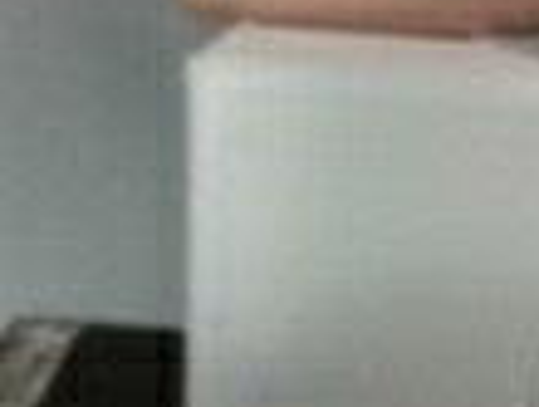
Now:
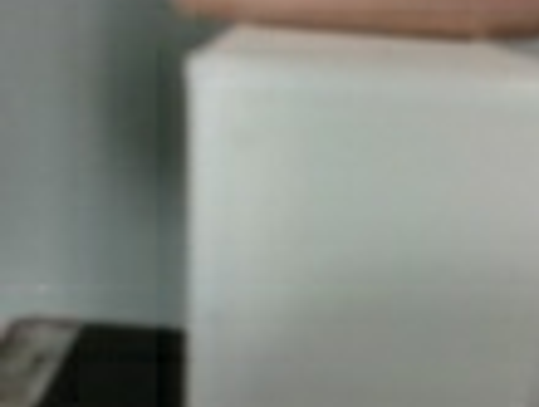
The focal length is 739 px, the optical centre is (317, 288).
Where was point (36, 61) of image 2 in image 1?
out of view
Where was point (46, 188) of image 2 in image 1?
out of view
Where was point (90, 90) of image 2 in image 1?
out of view
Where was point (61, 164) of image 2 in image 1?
out of view
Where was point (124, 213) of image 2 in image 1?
[54, 76]
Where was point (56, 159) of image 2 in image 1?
out of view
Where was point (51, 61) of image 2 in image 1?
out of view
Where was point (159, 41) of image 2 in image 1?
out of view
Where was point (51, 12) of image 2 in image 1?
out of view
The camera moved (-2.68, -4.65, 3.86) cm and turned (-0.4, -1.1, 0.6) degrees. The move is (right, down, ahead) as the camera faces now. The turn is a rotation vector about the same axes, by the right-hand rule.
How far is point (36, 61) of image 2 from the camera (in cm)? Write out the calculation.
Match in image 1: out of view, so can't triangulate
Depth by eye ≈ 18.0 cm
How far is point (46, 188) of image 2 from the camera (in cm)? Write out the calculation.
Match in image 1: out of view, so can't triangulate
Depth by eye ≈ 19.1 cm
